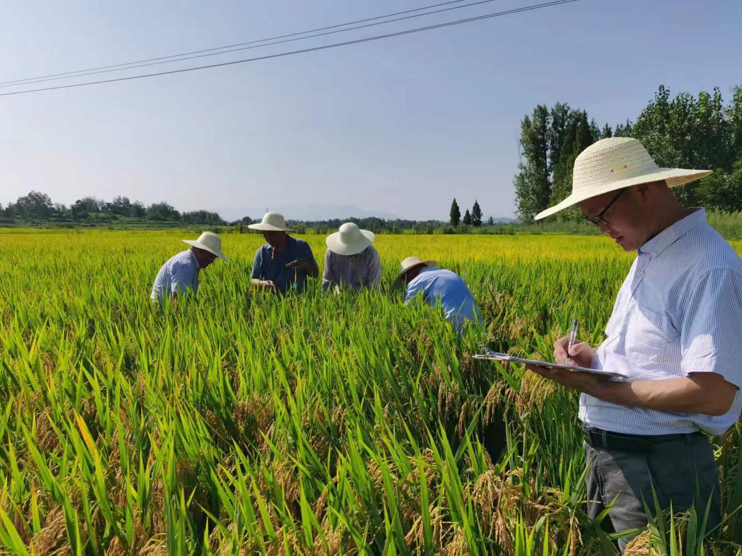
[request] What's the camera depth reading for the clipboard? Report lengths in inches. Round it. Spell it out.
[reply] Forty-four inches.
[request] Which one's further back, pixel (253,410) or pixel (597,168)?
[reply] Pixel (253,410).
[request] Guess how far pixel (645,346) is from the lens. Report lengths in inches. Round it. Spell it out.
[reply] Forty-five inches.
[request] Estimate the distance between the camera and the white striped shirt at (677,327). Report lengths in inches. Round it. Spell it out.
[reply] Forty-three inches.
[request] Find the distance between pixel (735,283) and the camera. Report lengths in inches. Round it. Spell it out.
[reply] Forty inches.
